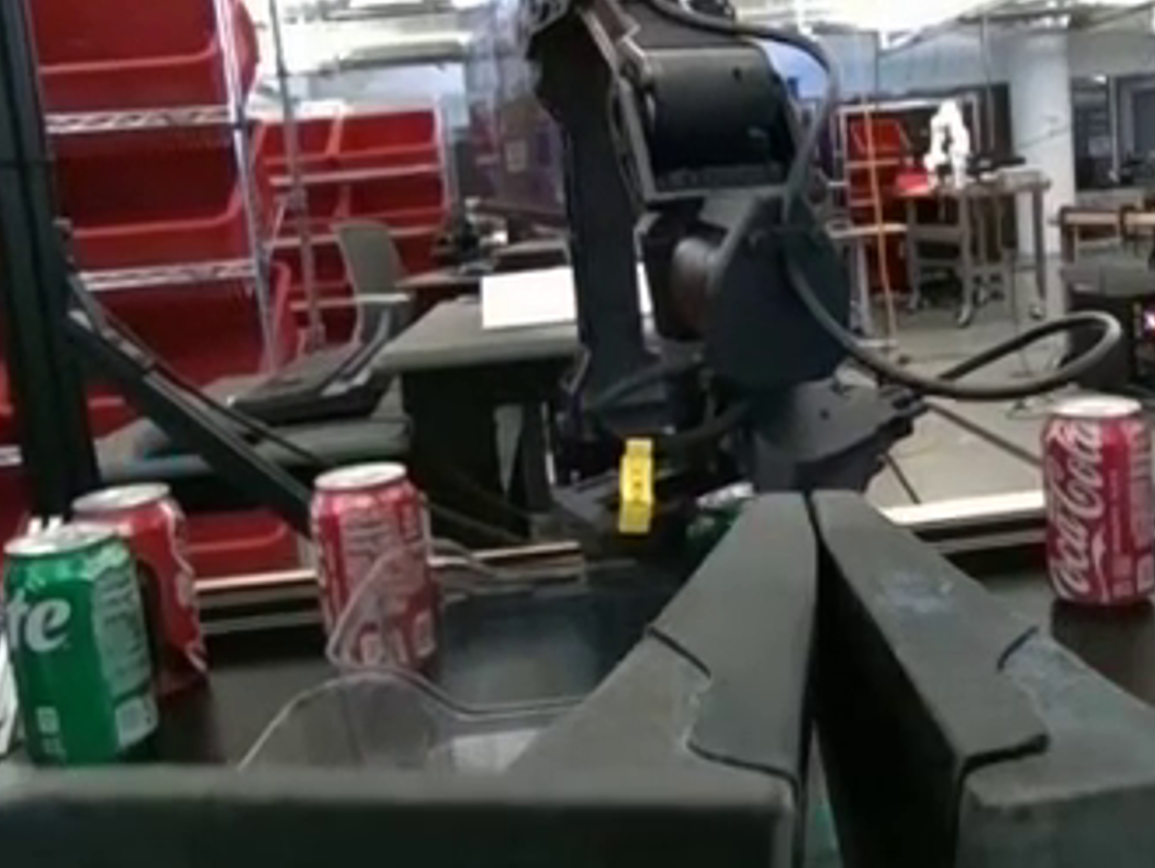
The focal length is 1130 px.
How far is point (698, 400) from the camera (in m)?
0.525
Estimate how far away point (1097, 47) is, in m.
5.526
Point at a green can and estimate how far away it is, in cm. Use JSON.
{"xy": [82, 652], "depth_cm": 60.6}
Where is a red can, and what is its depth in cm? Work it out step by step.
Pixel: (1100, 495)
Edge pixels: (1048, 503), (1153, 498)
Apparent size = sqrt((1153 - 1048)^2 + (503 - 498)^2) = 105 px
Real size ≈ 6.3 cm
Distance from the camera = focal length * real size / apparent size = 1130 * 6.3 / 105 = 67.8 cm
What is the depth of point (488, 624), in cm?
75.1
